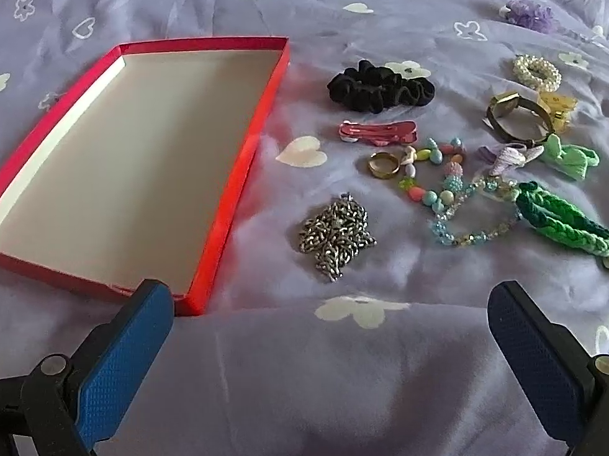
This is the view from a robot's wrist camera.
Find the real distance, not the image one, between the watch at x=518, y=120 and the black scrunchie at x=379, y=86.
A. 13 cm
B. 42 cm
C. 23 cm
A. 13 cm
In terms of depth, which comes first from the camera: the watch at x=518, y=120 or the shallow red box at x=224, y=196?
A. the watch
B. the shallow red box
B. the shallow red box
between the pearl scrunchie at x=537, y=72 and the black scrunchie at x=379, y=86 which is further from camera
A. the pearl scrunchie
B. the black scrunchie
A. the pearl scrunchie
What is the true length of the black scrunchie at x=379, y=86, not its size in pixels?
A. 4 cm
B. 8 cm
B. 8 cm
